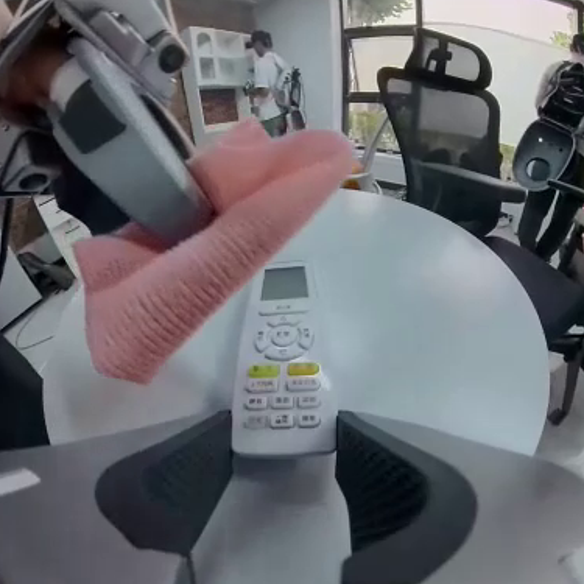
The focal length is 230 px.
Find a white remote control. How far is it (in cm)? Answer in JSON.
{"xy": [284, 410], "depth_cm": 9.1}
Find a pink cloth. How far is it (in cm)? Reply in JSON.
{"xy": [150, 293], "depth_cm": 8.4}
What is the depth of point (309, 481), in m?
0.091
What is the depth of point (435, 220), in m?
0.288
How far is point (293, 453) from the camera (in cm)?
7.9
